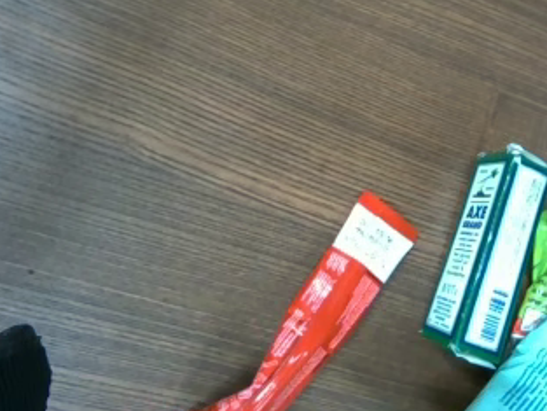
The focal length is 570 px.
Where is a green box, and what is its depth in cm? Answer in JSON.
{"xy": [488, 268], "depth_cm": 25.2}
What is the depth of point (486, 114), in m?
0.300
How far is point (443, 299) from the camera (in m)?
0.266
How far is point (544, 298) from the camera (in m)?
0.267
